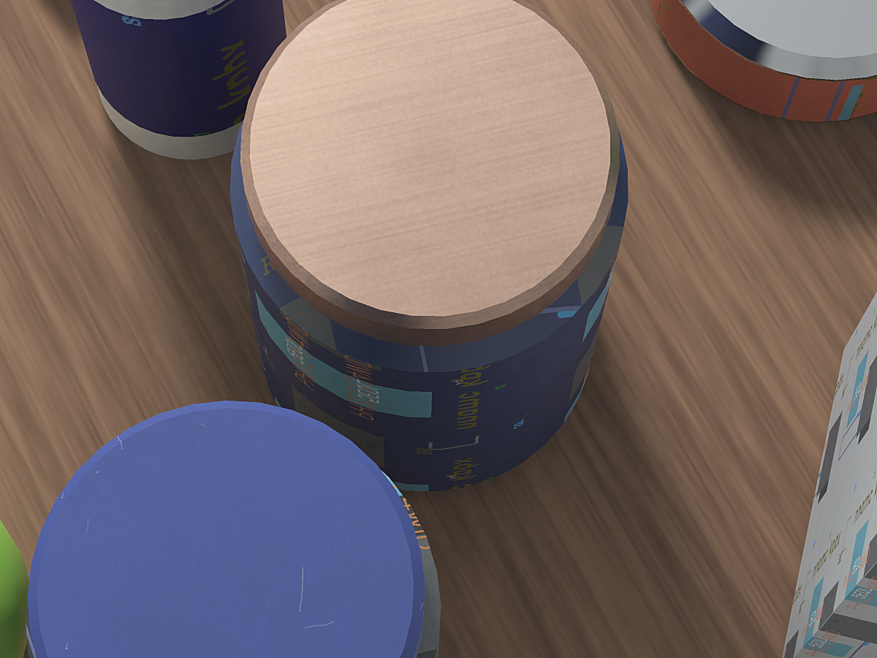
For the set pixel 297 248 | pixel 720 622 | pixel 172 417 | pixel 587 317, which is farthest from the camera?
pixel 720 622

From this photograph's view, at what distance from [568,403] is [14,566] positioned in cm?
13.4

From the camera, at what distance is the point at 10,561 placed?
0.54 meters

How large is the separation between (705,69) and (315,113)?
158 millimetres

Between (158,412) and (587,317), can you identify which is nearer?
(587,317)

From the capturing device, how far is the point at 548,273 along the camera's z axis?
472 millimetres

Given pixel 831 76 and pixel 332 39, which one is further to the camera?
pixel 831 76

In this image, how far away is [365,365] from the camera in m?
0.49

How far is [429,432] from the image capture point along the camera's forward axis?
529 millimetres

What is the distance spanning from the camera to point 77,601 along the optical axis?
42.2 cm

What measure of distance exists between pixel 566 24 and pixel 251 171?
17.0 centimetres

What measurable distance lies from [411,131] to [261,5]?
0.09 metres

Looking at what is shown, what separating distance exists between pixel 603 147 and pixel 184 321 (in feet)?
0.51

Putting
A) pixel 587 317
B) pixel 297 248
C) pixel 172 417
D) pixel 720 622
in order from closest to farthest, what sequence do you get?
1. pixel 172 417
2. pixel 297 248
3. pixel 587 317
4. pixel 720 622

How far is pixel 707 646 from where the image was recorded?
57.5 cm

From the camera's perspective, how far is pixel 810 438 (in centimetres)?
59.1

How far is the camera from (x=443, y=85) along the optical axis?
0.48 metres

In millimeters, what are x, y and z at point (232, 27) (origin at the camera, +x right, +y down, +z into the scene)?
(-47, -69, 549)

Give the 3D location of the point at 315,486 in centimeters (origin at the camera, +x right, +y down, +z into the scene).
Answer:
(-2.2, 2.8, 42.9)

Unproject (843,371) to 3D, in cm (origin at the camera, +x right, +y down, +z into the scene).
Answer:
(9.9, 1.0, 58.7)

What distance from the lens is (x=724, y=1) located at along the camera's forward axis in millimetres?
588

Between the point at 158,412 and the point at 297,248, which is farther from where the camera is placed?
the point at 158,412
